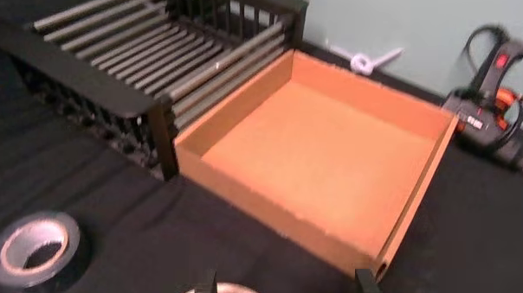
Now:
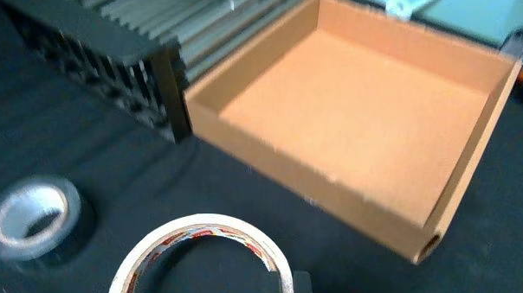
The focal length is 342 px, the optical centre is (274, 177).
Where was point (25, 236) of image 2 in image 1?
[26, 266]
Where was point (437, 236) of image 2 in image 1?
[384, 264]
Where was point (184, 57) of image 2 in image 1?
[175, 109]
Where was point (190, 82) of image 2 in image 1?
[178, 129]
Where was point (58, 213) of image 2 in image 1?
[58, 246]
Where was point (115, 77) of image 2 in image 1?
[111, 123]
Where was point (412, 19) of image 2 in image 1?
[373, 73]
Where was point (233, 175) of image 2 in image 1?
[215, 210]
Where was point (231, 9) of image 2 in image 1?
[216, 67]
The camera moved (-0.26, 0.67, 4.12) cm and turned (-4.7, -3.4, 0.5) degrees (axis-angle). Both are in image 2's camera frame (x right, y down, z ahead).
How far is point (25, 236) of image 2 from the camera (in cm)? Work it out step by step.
In image 1: (26, 266)
Lens distortion: small
With the camera's turn undone = (26, 266) rotated by (4.7, 3.4, -0.5) degrees = (60, 236)
Shift in x = 60 - 25 = 35 px
Pixels from centre = 60 - 274 = -214 px
Depth = (focal length * move right - pixels from centre * move ahead) / shift = (342 * (-0.26) - (-214) * 4.12) / 35 = (-88.92 - (-881.68)) / 35 = 792.76 / 35 = 22.7 cm
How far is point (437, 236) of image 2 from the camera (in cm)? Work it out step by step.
In image 1: (384, 264)
Lens distortion: small
With the camera's turn undone = (384, 264) rotated by (4.7, 3.4, -0.5) degrees = (405, 235)
Shift in x = 405 - 437 = -32 px
Pixels from centre = 405 - 274 = 131 px
Depth = (focal length * move right - pixels from centre * move ahead) / shift = (342 * (-0.26) - 131 * 4.12) / (-32) = (-88.92 - 539.72) / (-32) = -628.64 / (-32) = 19.6 cm
